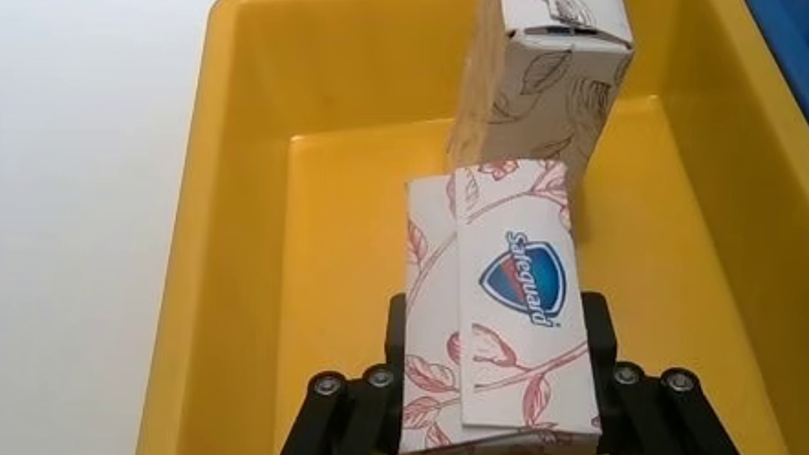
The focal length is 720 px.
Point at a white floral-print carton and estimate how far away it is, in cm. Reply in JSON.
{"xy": [496, 397], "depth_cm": 13.5}
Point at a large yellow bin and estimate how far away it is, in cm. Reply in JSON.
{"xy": [729, 254], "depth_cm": 24.8}
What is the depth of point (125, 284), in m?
0.274
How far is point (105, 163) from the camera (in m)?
0.307
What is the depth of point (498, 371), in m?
0.138
